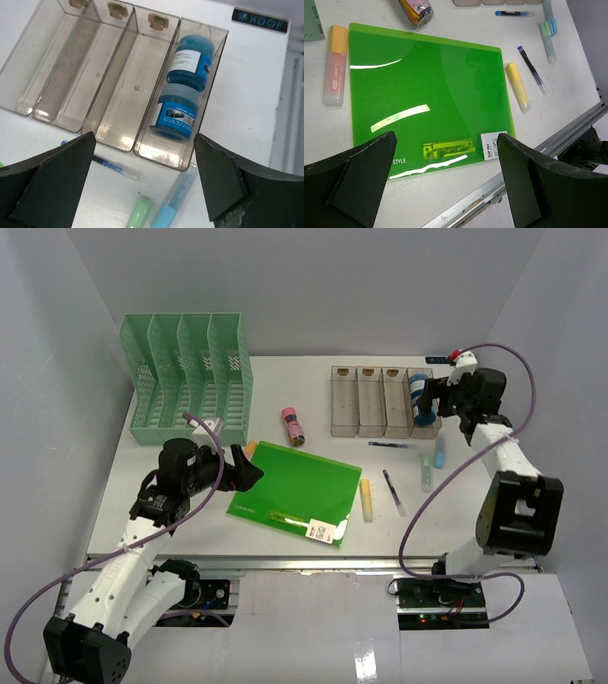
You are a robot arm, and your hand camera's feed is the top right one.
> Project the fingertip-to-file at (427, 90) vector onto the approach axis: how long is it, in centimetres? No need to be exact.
about 17 centimeters
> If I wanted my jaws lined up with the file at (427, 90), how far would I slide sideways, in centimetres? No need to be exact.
left: 4 centimeters
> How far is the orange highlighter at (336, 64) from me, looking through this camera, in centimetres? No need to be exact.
about 26 centimeters
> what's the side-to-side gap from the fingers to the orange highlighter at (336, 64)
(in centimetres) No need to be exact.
left: 16 centimeters
